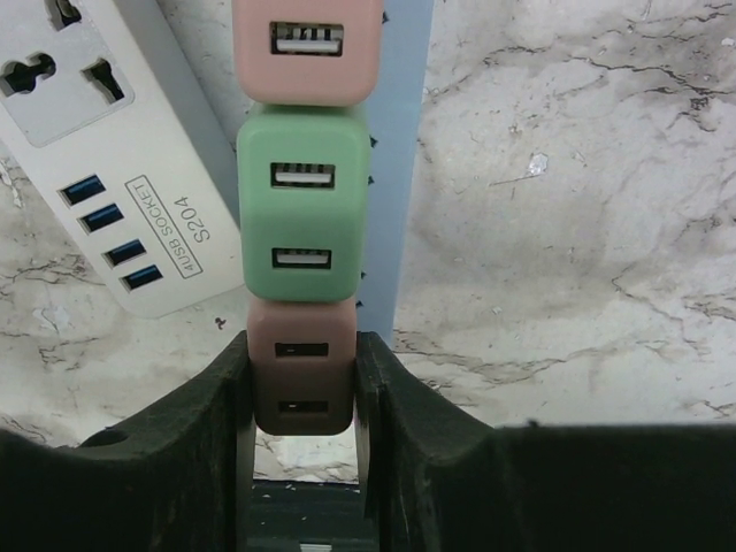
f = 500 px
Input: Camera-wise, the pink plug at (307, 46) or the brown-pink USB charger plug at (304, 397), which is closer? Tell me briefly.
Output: I'd say the pink plug.
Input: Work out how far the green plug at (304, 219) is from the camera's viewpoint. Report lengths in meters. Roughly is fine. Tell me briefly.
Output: Roughly 0.10 meters from the viewpoint.
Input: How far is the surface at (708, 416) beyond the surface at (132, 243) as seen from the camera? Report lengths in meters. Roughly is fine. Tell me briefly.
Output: Around 0.09 meters, I think.
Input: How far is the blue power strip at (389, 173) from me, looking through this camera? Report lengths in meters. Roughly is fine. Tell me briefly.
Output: 0.14 meters or so.
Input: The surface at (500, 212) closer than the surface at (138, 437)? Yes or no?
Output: No.
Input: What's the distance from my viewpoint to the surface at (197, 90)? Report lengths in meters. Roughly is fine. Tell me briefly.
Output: The surface at (197, 90) sits about 0.15 meters away.
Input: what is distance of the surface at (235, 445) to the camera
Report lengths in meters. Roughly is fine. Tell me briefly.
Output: Close to 0.11 meters.
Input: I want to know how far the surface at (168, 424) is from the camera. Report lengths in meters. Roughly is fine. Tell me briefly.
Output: That's 0.08 meters.
